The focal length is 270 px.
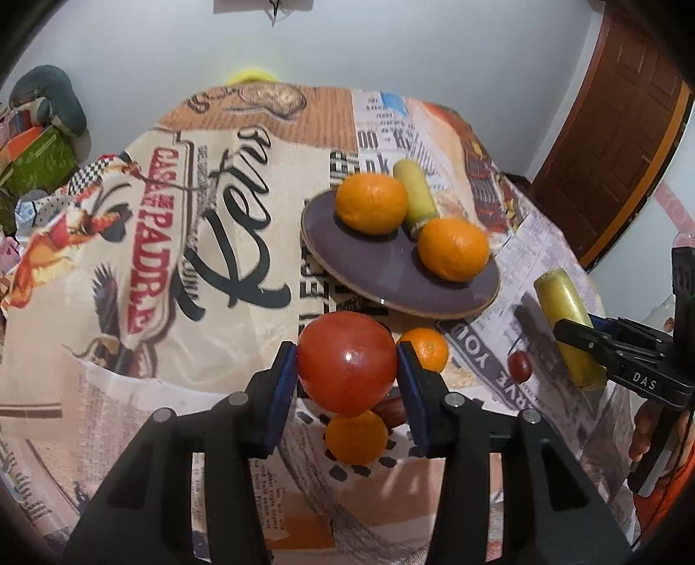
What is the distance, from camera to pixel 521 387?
180mm

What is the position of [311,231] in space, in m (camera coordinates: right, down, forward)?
(-0.030, -0.040, 0.215)

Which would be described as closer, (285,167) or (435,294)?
(435,294)

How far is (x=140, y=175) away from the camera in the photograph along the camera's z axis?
21.9cm

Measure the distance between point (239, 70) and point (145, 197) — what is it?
1.05 meters

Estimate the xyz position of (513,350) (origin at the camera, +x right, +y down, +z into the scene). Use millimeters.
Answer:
(148, 62, 201)

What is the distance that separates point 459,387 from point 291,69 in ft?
4.19

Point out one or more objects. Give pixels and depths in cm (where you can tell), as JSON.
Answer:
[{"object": "dark red fruit", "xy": [520, 366], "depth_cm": 17.9}, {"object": "red tomato", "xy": [346, 363], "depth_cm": 10.4}, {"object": "wooden door", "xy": [617, 144]}, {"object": "purple plate", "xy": [369, 257], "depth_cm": 22.8}, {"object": "printed newspaper-pattern cloth", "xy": [196, 261], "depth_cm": 18.4}]

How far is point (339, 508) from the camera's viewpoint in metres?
0.11

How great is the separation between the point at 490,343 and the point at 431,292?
0.226ft

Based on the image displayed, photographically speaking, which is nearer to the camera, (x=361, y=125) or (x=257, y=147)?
(x=257, y=147)

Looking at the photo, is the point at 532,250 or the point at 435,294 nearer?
the point at 435,294

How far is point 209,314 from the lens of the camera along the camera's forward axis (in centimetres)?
17.1

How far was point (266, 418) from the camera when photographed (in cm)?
6.9

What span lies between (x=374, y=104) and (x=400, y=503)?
587mm

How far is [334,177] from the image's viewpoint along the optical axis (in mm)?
317

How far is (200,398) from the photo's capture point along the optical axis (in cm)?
13.7

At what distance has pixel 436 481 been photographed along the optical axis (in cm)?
12.7
